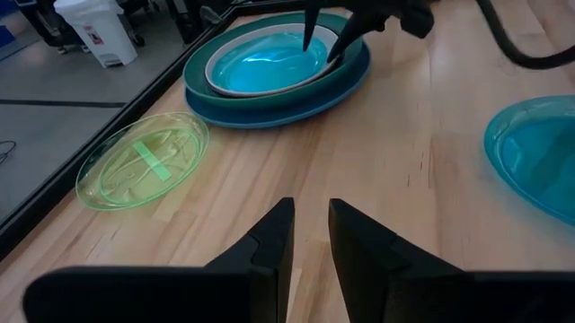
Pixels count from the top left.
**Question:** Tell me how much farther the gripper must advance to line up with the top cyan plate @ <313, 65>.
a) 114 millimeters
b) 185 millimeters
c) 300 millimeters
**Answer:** c

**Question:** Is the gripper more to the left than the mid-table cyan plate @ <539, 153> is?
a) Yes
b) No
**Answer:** a

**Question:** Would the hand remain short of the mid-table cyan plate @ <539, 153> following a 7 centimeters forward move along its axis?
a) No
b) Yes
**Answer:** b

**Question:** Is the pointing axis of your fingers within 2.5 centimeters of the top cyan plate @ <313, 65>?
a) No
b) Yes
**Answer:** a

